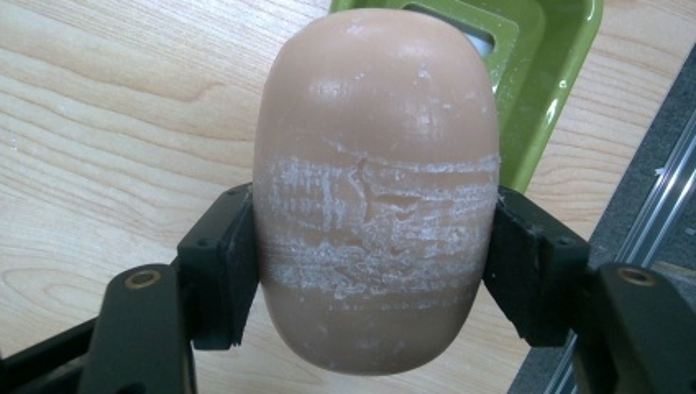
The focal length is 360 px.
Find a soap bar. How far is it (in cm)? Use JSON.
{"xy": [378, 160], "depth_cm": 6.7}
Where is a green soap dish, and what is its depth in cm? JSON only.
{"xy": [531, 35], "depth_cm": 14.1}
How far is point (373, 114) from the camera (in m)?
0.065
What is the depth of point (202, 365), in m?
0.193
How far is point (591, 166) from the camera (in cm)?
17.3
